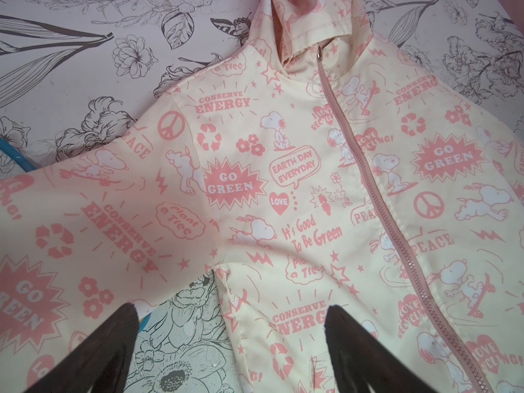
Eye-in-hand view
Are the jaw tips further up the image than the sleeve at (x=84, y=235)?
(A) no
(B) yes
(A)
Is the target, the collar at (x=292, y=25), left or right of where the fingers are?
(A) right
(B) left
(A)
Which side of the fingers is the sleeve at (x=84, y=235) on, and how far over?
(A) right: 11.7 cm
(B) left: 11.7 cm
(B)
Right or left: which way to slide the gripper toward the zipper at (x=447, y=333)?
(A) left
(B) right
(B)
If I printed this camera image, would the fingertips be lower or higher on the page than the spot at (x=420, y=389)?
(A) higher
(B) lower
(A)
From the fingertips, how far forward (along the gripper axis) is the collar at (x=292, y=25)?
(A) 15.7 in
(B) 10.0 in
(B)
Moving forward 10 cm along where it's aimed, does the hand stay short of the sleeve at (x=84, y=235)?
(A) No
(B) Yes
(A)
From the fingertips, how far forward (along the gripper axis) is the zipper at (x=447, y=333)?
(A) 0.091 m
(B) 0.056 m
(A)
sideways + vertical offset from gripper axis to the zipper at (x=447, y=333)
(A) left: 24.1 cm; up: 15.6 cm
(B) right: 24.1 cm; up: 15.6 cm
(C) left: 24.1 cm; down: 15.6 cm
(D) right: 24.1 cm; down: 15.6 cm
(D)
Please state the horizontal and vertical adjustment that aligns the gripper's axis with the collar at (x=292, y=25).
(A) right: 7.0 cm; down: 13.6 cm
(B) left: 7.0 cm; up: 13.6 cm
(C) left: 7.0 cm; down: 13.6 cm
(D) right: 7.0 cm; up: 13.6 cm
(D)
